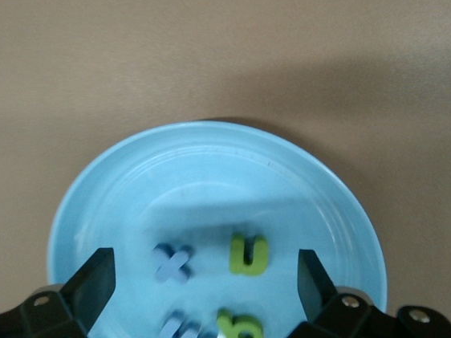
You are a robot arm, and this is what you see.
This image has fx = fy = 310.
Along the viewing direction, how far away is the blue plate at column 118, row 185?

Roughly 0.195 m.

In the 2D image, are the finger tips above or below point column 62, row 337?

The finger tips appear above point column 62, row 337 in the 2D image.

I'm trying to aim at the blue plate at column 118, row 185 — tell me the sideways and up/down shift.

Just 0.057 m to the left and 0.036 m up.

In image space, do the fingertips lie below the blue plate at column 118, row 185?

Yes.

